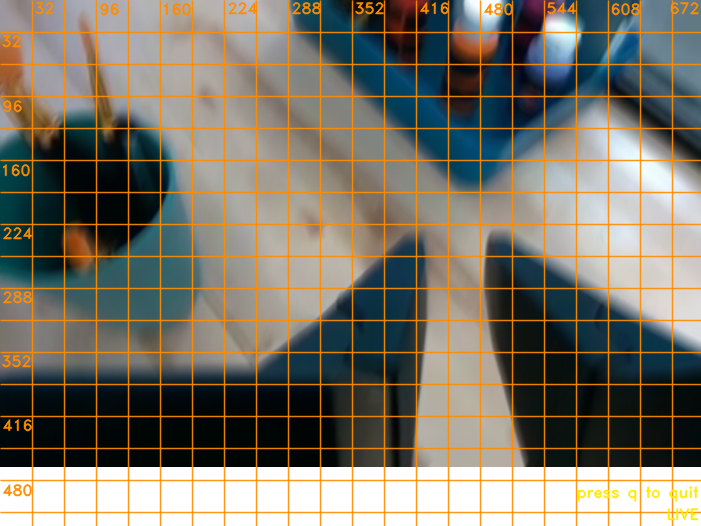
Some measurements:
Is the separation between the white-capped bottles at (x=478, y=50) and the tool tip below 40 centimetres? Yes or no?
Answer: yes
